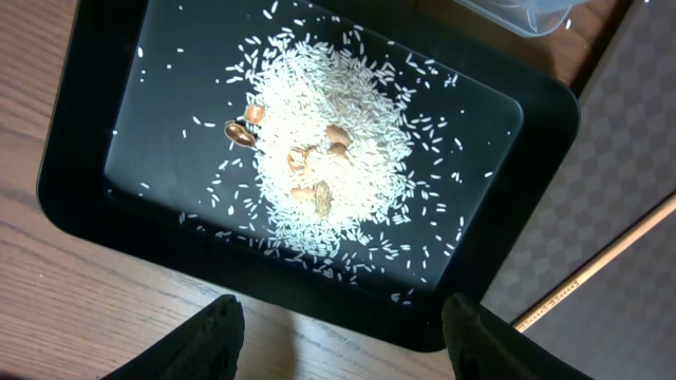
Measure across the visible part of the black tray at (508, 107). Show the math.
Physical size ≈ 27.5 cm
Opposite edges: (65, 64), (527, 218)
Apparent size = √((527 − 65)² + (218 − 64)²) = 487 px
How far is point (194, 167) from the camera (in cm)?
22.7
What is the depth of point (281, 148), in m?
0.223
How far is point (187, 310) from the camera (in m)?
0.257
